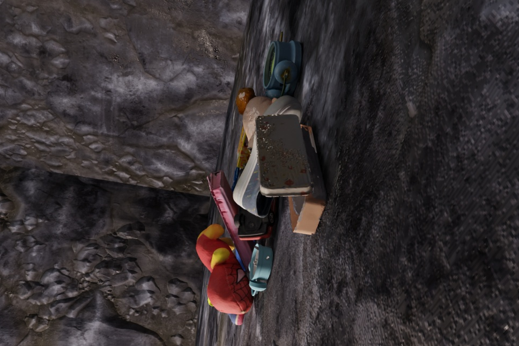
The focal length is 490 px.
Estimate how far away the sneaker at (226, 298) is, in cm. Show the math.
Opposite edges: (236, 264), (236, 325)
True span across the view ≈ 15.5 cm
Span in pixels = 325 − 264 = 61 px
Depth = focal length × true span ÷ span in pixels = 490 × 15.5 ÷ 61 = 124.5 cm
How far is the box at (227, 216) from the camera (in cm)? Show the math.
Opposite edges: (211, 173), (248, 265)
True span across the view ≈ 22.4 cm
Span in pixels = √((248 − 211)² + (265 − 173)²) = 99 px
Depth = focal length × true span ÷ span in pixels = 490 × 22.4 ÷ 99 = 110.9 cm
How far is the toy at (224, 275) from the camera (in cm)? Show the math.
Opposite edges: (212, 224), (234, 314)
True span across the view ≈ 21.4 cm
Span in pixels = √((234 − 212)² + (314 − 224)²) = 93 px
Depth = focal length × true span ÷ span in pixels = 490 × 21.4 ÷ 93 = 112.8 cm
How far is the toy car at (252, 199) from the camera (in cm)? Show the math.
Opposite edges: (251, 156), (256, 239)
True span across the view ≈ 17.4 cm
Span in pixels = √((256 − 251)² + (239 − 156)²) = 83 px
Depth = focal length × true span ÷ span in pixels = 490 × 17.4 ÷ 83 = 102.7 cm
